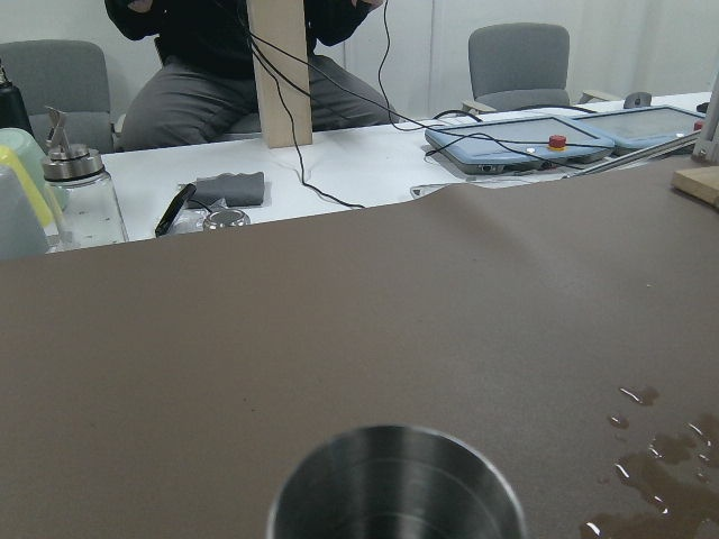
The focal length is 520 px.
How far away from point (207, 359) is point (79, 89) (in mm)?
1928

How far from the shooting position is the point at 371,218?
0.497 metres

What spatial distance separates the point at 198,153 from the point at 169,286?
714 mm

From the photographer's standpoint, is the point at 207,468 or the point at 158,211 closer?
the point at 207,468

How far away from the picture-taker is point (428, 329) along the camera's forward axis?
34.0 centimetres

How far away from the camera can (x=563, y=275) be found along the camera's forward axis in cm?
39.7

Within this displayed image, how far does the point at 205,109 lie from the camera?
1208mm

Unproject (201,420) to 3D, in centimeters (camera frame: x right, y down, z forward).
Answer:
(-8.3, 7.8, 27.5)

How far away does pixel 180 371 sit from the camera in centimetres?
30.9

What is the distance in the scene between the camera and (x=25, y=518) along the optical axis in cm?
22.5

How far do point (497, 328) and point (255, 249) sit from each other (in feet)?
0.698

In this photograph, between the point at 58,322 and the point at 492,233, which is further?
the point at 492,233

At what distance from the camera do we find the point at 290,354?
32.1cm

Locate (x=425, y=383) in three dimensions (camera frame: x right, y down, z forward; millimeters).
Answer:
(37, 63, 296)

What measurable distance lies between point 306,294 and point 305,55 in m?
0.756

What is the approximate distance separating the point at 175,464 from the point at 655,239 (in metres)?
0.412

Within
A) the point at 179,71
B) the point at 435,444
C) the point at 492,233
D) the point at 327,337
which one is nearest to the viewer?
the point at 435,444

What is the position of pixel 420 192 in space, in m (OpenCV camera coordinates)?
(0.087, -0.115, 0.749)

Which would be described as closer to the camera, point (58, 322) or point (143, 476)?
point (143, 476)

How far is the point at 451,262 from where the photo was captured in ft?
1.376

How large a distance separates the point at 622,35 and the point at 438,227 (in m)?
2.491

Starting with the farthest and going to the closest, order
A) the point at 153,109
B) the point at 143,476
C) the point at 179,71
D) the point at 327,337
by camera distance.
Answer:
the point at 179,71 → the point at 153,109 → the point at 327,337 → the point at 143,476

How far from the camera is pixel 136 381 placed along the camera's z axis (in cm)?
30.2
